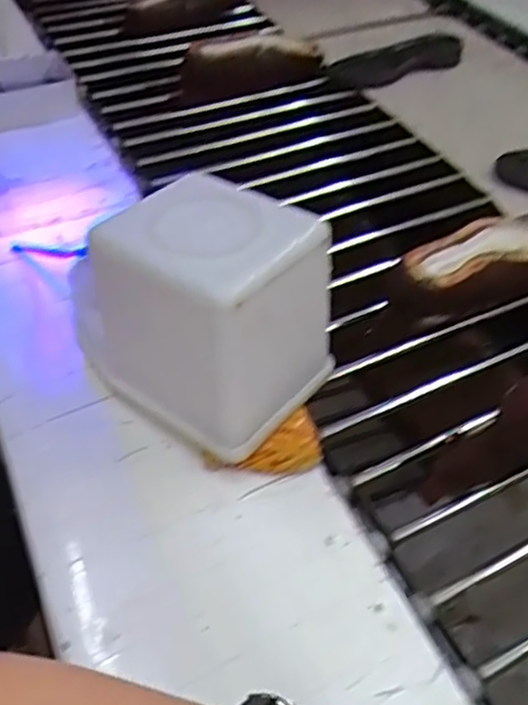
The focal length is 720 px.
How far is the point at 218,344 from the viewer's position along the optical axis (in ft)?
1.703

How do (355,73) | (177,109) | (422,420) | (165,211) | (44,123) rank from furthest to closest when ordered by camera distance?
(355,73), (177,109), (44,123), (422,420), (165,211)

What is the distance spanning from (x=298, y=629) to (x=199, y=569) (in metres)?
0.084

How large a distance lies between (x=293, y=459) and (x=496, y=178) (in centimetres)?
64.4

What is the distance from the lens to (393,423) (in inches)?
27.89

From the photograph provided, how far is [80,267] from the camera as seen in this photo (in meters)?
0.694

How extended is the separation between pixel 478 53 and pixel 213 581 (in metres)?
1.185

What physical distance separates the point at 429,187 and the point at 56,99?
22.25 inches

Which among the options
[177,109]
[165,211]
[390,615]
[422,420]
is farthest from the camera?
[177,109]

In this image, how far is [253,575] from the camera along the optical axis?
53.9 cm

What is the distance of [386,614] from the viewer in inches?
20.61

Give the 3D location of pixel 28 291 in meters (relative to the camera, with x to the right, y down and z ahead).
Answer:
(-0.252, -0.065, 0.758)

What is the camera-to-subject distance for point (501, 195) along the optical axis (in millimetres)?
1018

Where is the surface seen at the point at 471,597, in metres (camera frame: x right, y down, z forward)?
(0.206, 0.242, 0.734)

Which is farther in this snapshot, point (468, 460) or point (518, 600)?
point (518, 600)

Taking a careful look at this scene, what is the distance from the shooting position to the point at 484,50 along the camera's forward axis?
134.9 centimetres

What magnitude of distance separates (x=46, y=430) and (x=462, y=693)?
381mm

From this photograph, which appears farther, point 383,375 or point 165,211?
point 383,375

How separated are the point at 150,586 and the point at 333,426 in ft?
0.785

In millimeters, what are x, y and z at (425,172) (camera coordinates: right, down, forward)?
(241, -268, 1055)

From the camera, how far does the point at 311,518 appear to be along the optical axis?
570 mm

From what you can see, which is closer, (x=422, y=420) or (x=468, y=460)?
(x=468, y=460)

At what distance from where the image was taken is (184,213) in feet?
1.874
